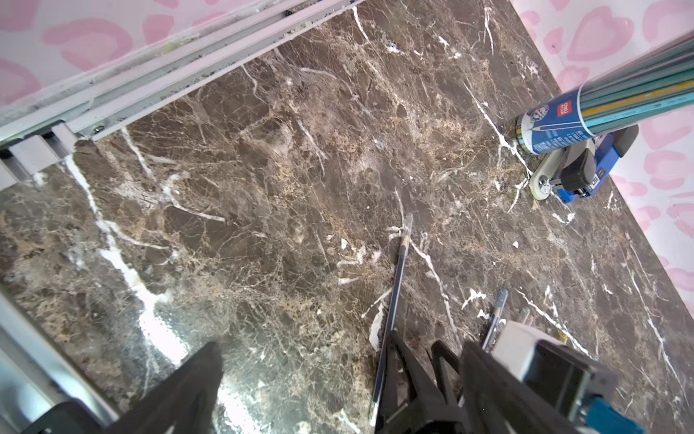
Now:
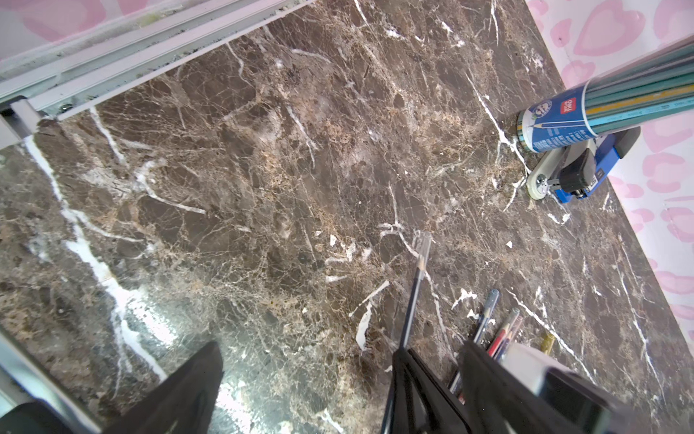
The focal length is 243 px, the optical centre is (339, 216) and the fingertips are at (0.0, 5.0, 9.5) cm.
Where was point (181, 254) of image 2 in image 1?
[203, 260]
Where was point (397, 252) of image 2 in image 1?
[405, 254]
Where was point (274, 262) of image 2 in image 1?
[289, 266]
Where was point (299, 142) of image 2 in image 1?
[310, 152]
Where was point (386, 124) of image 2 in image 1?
[391, 133]
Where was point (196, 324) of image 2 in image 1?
[217, 326]
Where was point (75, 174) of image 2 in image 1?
[108, 188]
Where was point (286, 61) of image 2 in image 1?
[295, 79]
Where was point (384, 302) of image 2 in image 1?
[395, 303]
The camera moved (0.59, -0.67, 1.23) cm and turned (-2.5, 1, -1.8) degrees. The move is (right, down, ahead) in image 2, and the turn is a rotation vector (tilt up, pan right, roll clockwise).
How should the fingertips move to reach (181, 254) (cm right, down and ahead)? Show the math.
Same point in image 1: (203, 260)
Lens distortion: small
With the camera's turn undone = (203, 260) rotated by (2.5, -1, 1.8) degrees = (197, 245)
Disparity in x = 197 − 181 = 16 px
Pixels from centre = 197 − 339 = -142 px
Depth = (focal length × move right − pixels from centre × move ahead) / disparity = (243 × 0.59 − (-142) × 1.23) / 16 = (143.37 − (-174.66)) / 16 = 318.03 / 16 = 19.9 cm
Right of the camera = (x − centre x) × depth / focal length = (181 − 339) × 19.9 / 243 = -12.9 cm
Down from the camera = (y − centre y) × depth / focal length = (254 − 216) × 19.9 / 243 = 3.1 cm
From the fingertips = (right, down, depth) − fingertips = (-12.9, 3.1, 19.9) − (0.0, 5.0, 9.5) = (-12.9, -1.9, 10.4) cm
Between the fingers? no
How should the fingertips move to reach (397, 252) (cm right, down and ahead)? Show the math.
Same point in image 1: (405, 254)
Lens distortion: small
With the camera's turn undone = (405, 254) rotated by (2.5, -1, 1.8) degrees = (399, 245)
Disparity in y = 245 − 252 = -7 px, too small to triangulate
Depth ≈ 27.2 cm
Right of the camera ≈ 6.5 cm
Down from the camera ≈ 3.8 cm
From the fingertips = (right, down, depth) − fingertips = (6.5, 3.8, 27.2) − (0.0, 5.0, 9.5) = (6.5, -1.2, 17.7) cm
Between the fingers? no
